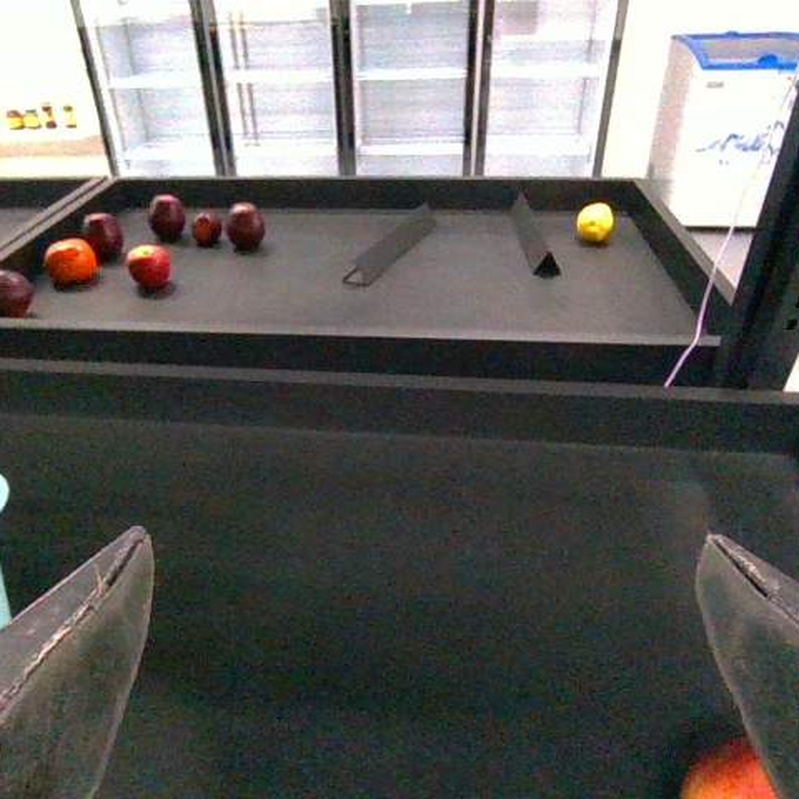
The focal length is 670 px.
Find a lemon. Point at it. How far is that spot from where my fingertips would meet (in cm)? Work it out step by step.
Where the fingertips would meet: pixel (422, 556), depth ≈ 10.0 cm
Lemon: pixel (598, 222), depth ≈ 125.1 cm
Ahead = object depth - fingertip depth = 125.1 - 10.0 = 115.1 cm
Right of the fingertips ≈ 42.5 cm
Down from the fingertips ≈ -37.4 cm
Straight-line distance = √(ahead² + right² + down²) = √(115.1² + 42.5² + (-37.4)²) = 128.3 cm
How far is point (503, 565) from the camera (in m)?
0.624
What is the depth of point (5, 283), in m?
1.032
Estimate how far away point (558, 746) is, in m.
0.479
